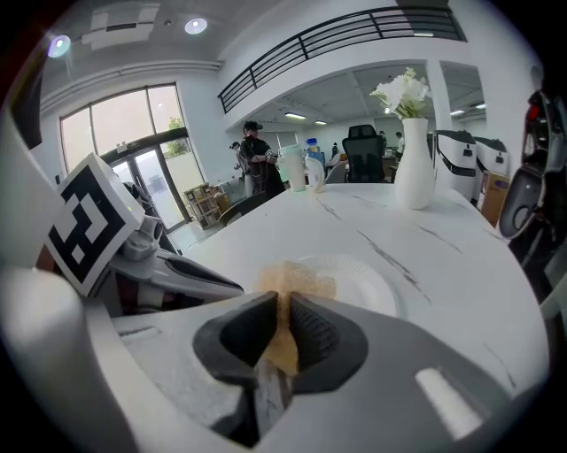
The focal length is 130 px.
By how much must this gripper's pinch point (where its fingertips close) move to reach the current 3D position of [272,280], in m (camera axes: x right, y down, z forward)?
(-0.004, 0.000, 0.015)

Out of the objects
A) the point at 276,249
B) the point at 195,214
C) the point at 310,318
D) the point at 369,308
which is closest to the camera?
the point at 310,318

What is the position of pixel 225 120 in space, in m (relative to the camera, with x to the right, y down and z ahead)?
(-1.862, -3.332, 3.382)

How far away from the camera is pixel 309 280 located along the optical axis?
0.122 metres

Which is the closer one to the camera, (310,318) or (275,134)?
(310,318)

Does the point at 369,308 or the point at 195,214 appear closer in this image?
the point at 369,308

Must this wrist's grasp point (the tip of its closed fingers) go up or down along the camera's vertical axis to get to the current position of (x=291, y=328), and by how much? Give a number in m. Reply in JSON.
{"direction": "down", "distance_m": 0.035}

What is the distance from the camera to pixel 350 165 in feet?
5.148

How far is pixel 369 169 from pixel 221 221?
184.3 centimetres

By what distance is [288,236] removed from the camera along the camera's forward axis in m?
0.279

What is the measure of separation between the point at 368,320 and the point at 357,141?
6.488 ft

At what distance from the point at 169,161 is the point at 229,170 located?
1813 millimetres

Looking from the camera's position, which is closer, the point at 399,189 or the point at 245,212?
the point at 399,189

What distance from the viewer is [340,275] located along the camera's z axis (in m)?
0.161

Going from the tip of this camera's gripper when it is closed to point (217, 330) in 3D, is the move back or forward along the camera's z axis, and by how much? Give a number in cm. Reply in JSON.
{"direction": "back", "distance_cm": 5.8}

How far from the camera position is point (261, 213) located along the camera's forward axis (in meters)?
0.439

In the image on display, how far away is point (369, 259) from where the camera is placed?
0.565 feet

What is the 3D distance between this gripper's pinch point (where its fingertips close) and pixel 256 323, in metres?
0.035

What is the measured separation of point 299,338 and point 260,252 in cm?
18.2

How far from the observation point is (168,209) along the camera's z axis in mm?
2971

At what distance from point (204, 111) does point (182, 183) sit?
91.98 inches

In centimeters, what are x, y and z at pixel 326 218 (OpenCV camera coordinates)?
(10.1, -1.8, 30.9)

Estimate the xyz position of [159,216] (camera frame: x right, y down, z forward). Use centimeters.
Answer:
(-322.9, -24.2, 272.0)

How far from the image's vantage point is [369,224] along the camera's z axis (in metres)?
0.245

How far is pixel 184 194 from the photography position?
7.633ft

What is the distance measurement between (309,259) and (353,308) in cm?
12.5

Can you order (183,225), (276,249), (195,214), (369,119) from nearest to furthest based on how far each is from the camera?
(276,249)
(195,214)
(183,225)
(369,119)
